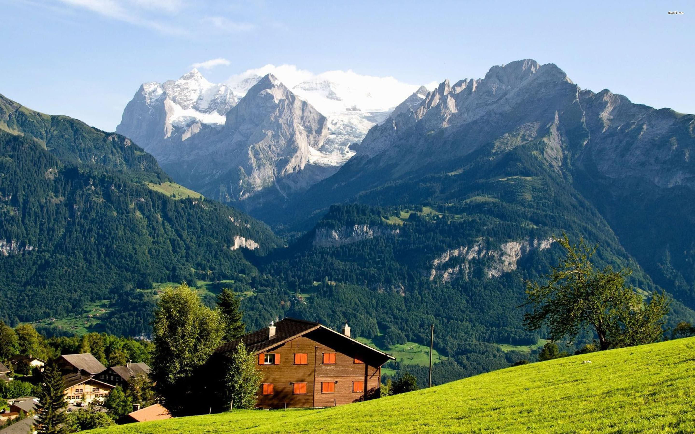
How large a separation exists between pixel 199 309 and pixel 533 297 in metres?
36.9

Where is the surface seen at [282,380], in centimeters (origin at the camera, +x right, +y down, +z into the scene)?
(-651, 1634, 6819)

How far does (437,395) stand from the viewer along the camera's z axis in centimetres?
4631

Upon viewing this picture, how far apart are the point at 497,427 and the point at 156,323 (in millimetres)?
48609

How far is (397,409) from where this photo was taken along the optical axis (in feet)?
139

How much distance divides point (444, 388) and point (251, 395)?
2087cm

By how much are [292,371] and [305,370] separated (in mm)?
1398

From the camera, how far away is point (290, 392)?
6819 cm

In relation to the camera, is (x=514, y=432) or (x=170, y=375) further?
(x=170, y=375)

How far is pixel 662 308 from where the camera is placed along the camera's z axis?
249ft

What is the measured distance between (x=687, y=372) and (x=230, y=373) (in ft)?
129

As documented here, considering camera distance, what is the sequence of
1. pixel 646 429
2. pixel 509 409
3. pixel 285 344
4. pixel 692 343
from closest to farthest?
pixel 646 429, pixel 509 409, pixel 692 343, pixel 285 344

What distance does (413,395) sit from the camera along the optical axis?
1999 inches

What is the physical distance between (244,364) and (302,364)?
8.00 meters

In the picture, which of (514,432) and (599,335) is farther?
(599,335)

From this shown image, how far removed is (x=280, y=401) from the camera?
222 ft

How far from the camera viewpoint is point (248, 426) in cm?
4775

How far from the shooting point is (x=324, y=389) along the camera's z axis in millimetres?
69000

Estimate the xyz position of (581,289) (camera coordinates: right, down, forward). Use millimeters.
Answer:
(24696, 7662, 72000)

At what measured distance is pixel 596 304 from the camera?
71.6 m

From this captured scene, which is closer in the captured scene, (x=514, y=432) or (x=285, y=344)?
(x=514, y=432)

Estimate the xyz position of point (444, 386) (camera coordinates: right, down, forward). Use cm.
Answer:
(753, 1324, 5306)

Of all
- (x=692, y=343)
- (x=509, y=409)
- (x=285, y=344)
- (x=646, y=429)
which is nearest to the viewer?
(x=646, y=429)
